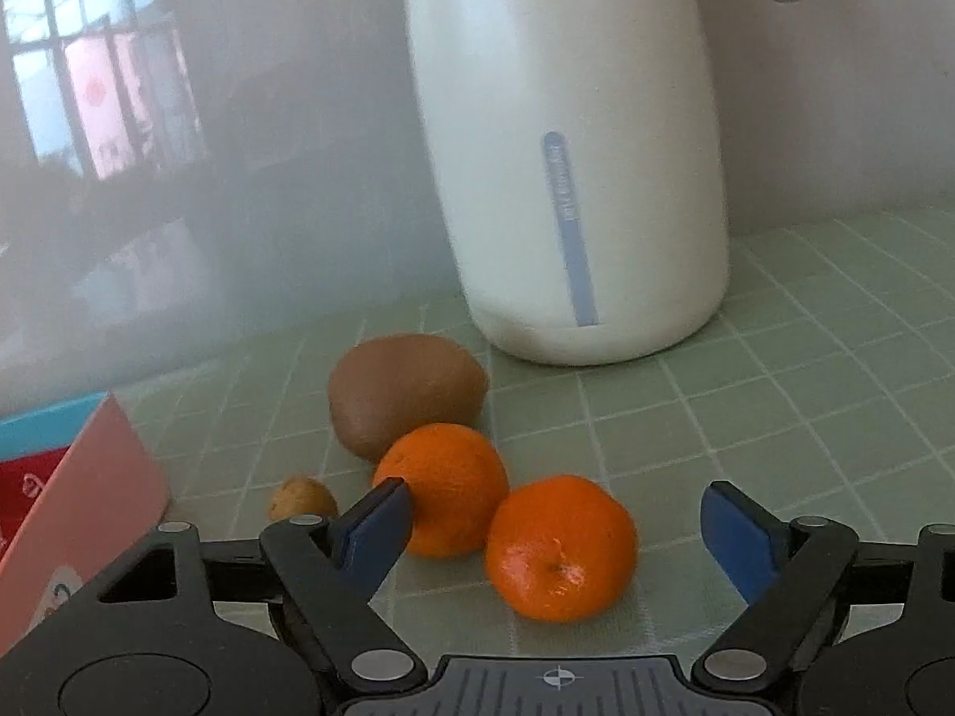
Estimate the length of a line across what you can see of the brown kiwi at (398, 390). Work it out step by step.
Actual span ≈ 5.9 cm
Opposite edges: (330, 418), (476, 360)
Span in pixels = sqrt((476 - 330)^2 + (418 - 360)^2) = 157 px
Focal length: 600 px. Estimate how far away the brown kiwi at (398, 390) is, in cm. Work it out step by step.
Distance = focal length * actual span / span in pixels = 600 * 5.9 / 157 = 22.5 cm
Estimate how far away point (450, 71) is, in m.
0.207
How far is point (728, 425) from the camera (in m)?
0.210
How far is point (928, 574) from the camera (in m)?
0.074
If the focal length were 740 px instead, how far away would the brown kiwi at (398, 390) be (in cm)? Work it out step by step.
Distance = focal length * actual span / span in pixels = 740 * 5.9 / 157 = 27.8 cm
